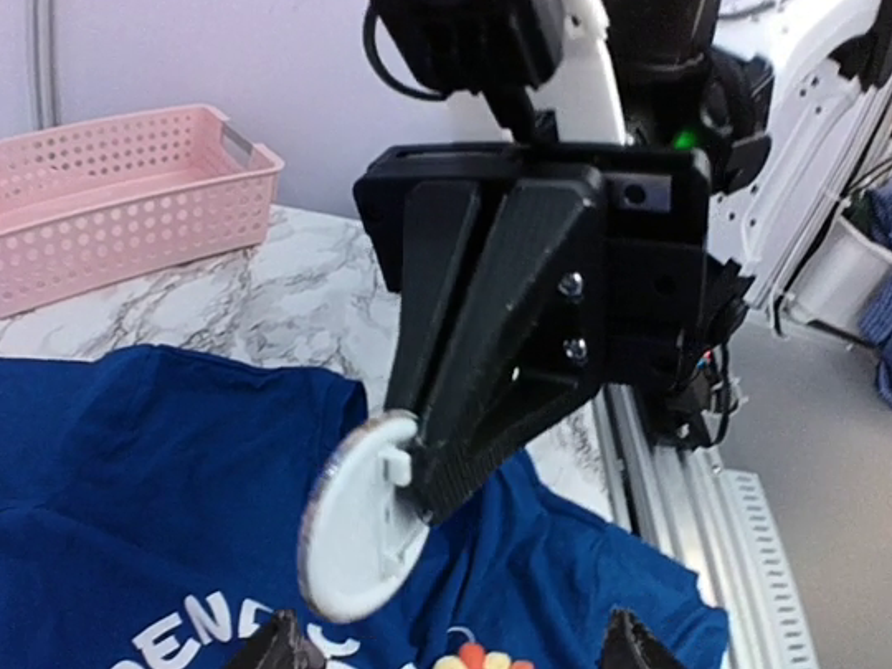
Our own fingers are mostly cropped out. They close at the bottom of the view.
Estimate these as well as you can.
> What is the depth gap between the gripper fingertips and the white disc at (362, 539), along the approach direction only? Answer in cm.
Counting only the direction the gripper points, the white disc at (362, 539) is ahead of the jaw tips by 1.4 centimetres.
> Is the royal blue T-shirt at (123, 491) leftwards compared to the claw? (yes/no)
yes
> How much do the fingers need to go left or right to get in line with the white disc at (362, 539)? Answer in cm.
The side offset from the fingertips to the white disc at (362, 539) works out to 1.7 centimetres left.
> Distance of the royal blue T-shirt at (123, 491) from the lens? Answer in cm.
Along the camera's viewing axis, the royal blue T-shirt at (123, 491) is 29.1 centimetres out.
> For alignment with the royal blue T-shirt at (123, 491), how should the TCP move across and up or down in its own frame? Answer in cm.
To line the gripper up with the royal blue T-shirt at (123, 491) in its own frame, it should move 19.7 centimetres left and 11.3 centimetres down.
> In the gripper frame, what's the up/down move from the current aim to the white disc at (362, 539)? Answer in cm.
Relative to where the jaws point in the wrist view, the white disc at (362, 539) is 1.2 centimetres up.
